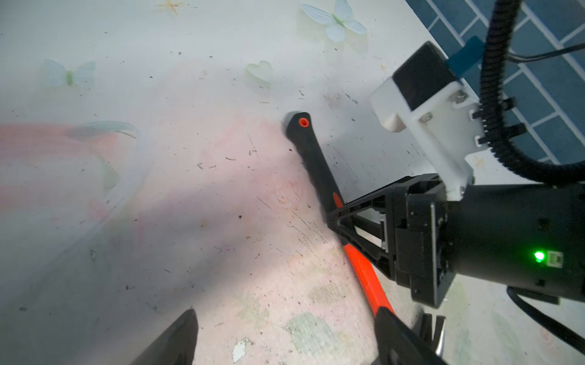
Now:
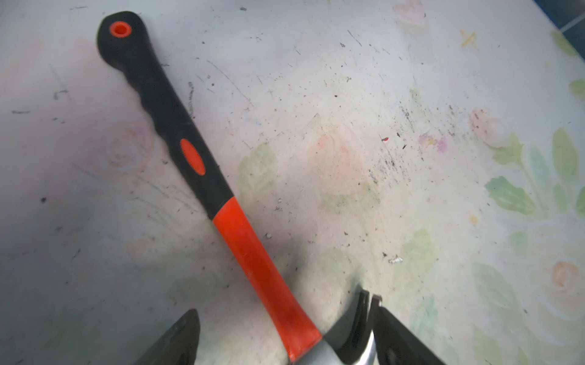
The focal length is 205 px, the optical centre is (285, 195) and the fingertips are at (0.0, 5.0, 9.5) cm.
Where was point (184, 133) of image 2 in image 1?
[332, 190]
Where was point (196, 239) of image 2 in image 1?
[326, 261]
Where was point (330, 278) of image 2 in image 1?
[405, 303]
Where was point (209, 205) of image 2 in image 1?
[342, 239]
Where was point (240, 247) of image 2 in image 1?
[361, 270]
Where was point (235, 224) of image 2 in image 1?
[356, 255]
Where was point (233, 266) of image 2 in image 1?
[348, 283]
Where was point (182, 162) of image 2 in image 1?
[328, 210]
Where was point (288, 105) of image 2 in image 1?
[379, 183]
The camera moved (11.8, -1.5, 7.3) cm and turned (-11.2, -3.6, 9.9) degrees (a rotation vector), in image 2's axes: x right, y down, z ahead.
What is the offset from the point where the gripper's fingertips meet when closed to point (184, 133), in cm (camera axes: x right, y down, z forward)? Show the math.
In image 1: (332, 190)
Lens distortion: small
With the camera's turn undone = (332, 190) rotated by (11.2, 3.6, -9.9) degrees = (342, 139)
Disparity in x = 342 - 184 = 158 px
Pixels from centre = 342 - 285 = 57 px
Depth = (focal length * move right - pixels from centre * move ahead) / disparity = (205 * 11.8 - 57 * 7.3) / 158 = (2419 - 416.1) / 158 = 2002.9 / 158 = 12.7 cm
Right of the camera: about -6.3 cm
Down from the camera: about -3.6 cm
Offset = (right, down, depth) - fingertips = (-6.3, -3.6, 12.7) - (0.0, 5.0, 9.5) = (-6.3, -8.6, 3.2) cm
Would the fingertips close on that exact spot? no
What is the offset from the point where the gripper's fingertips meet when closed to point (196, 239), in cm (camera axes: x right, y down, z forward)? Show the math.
In image 1: (326, 261)
Lens distortion: small
With the camera's turn undone = (326, 261) rotated by (11.2, 3.6, -9.9) degrees = (345, 211)
Disparity in x = 345 - 196 = 149 px
Pixels from centre = 345 - 285 = 60 px
Depth = (focal length * move right - pixels from centre * move ahead) / disparity = (205 * 11.8 - 60 * 7.3) / 149 = (2419 - 438) / 149 = 1981 / 149 = 13.3 cm
Right of the camera: about -5.8 cm
Down from the camera: about 2.7 cm
Offset = (right, down, depth) - fingertips = (-5.8, 2.7, 13.3) - (0.0, 5.0, 9.5) = (-5.8, -2.3, 3.8) cm
Would the fingertips close on that exact spot? no
